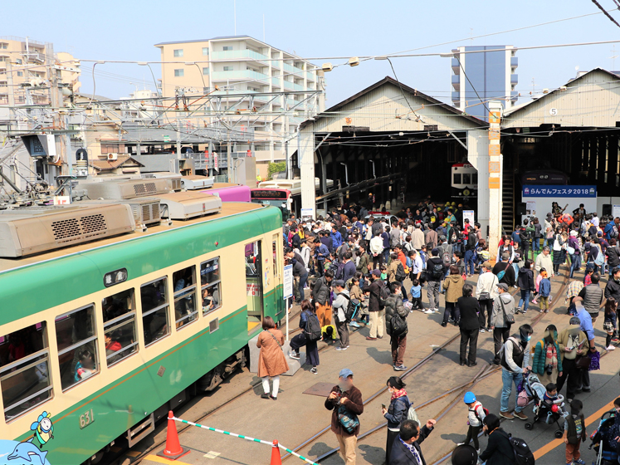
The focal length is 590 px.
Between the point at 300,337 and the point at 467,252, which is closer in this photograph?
the point at 300,337

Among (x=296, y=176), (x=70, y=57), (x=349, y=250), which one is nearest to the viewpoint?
(x=349, y=250)

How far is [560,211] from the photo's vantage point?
23.3m

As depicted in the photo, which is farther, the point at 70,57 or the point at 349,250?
the point at 70,57

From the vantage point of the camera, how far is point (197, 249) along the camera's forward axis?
8.28 meters

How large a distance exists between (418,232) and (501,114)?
813 centimetres

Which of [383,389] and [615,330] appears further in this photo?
[615,330]

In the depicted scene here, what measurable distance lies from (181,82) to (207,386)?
57228 mm

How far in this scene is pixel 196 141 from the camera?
40.9 m

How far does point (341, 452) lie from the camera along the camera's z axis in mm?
6633

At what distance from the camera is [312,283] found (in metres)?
14.0

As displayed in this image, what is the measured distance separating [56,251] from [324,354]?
605 cm

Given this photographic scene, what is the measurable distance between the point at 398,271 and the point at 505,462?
335 inches

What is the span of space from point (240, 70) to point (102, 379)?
5556 cm

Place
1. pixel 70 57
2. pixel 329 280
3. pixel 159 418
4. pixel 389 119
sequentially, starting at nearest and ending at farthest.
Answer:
pixel 159 418, pixel 329 280, pixel 389 119, pixel 70 57

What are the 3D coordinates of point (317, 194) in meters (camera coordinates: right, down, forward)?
(0.36, -1.81, 28.22)

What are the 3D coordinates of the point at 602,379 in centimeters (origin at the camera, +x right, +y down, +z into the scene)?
(477, 240, 951)

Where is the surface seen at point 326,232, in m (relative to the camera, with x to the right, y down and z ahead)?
(0.50, 0.01, 17.64)

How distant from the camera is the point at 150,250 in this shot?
285 inches

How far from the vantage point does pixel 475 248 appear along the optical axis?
17.1 meters

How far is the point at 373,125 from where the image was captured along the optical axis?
24.7m

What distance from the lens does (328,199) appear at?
29.3 meters

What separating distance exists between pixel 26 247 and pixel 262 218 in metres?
5.12
